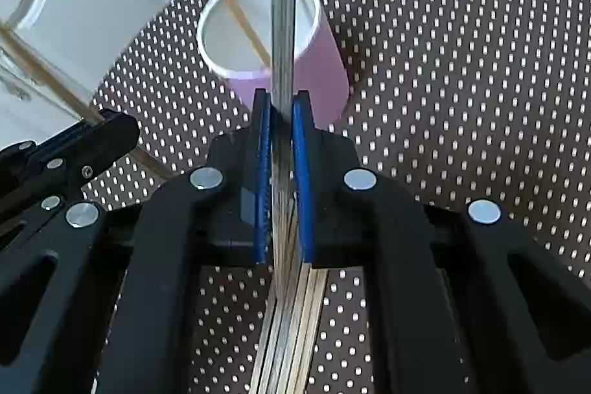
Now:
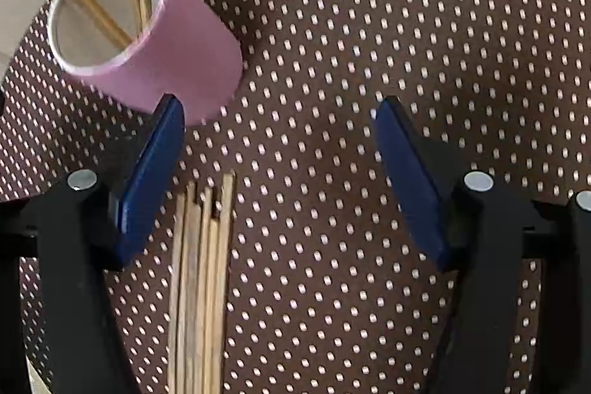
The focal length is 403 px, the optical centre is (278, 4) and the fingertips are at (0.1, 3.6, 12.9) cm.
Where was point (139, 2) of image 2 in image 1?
[281, 25]
